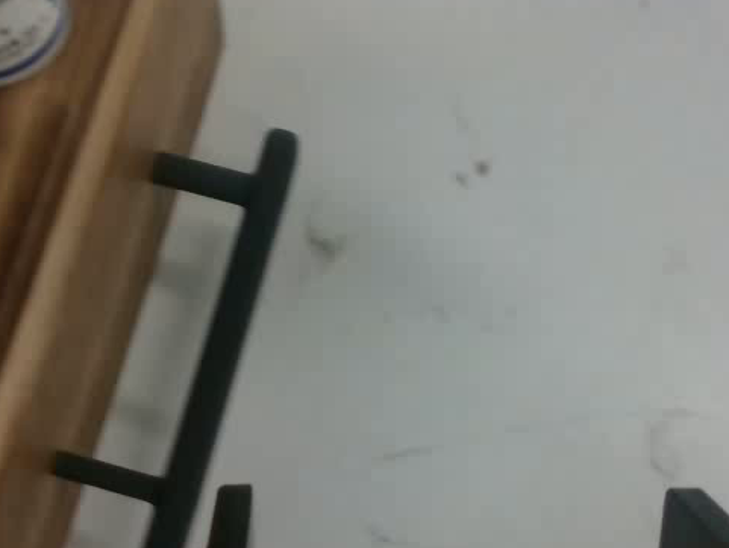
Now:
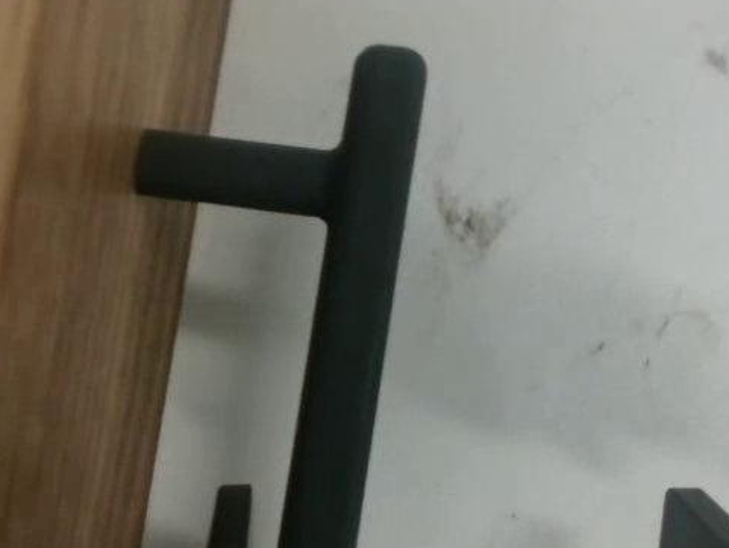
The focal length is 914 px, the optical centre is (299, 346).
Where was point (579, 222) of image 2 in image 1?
[382, 252]
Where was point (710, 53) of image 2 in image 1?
[457, 174]
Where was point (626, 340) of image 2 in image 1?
[399, 316]
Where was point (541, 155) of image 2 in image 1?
[366, 215]
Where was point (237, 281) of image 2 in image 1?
[188, 261]
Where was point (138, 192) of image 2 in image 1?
[153, 182]
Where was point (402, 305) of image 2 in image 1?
[281, 284]
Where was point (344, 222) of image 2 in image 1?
[252, 206]
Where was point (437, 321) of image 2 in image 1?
[299, 294]
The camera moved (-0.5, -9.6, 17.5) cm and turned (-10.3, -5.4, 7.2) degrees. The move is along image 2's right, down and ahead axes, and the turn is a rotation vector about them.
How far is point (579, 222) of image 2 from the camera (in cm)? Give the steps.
Match in image 1: (382, 252)
Lens distortion: small
Without the rotation = (382, 252) rotated by (10.3, 5.4, -7.2) degrees = (451, 63)
Parallax in y = 63 - 222 = -159 px
Pixels from centre = 63 - 346 = -283 px
Depth = (focal length × move down - pixels from centre × move ahead) / parallax = (914 × (-9.6) - (-283) × 17.5) / (-159) = (-8774.4 - (-4952.5)) / (-159) = -3821.9 / (-159) = 24.0 cm
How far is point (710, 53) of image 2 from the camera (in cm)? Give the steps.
Match in image 1: (457, 174)
Lens distortion: small
Without the rotation = (457, 174) rotated by (10.3, 5.4, -7.2) degrees = (523, -35)
Parallax in x = 523 - 710 = -187 px
Pixels from centre = 523 - 299 = 224 px
Depth = (focal length × move right - pixels from centre × move ahead) / parallax = (914 × (-0.5) - 224 × 17.5) / (-187) = (-457 - 3920) / (-187) = -4377 / (-187) = 23.4 cm
